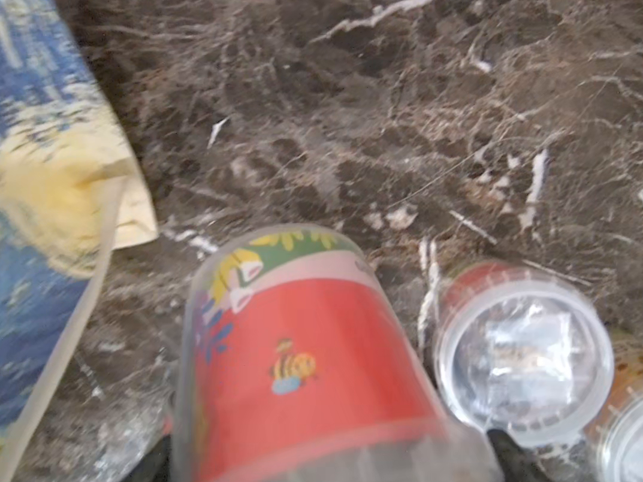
Who's farther from the camera here, the spot at pixel (418, 227) or the spot at pixel (286, 422)?
The spot at pixel (418, 227).
camera to the spot at pixel (563, 288) distance pls
(in centimetres)
15.9 centimeters.
depth check: the spot at pixel (33, 77) vs the spot at pixel (628, 327), which is farther
The spot at pixel (628, 327).
Give the depth of the spot at pixel (530, 22) relative to the camera. (in centimetres)
19.2 centimeters.
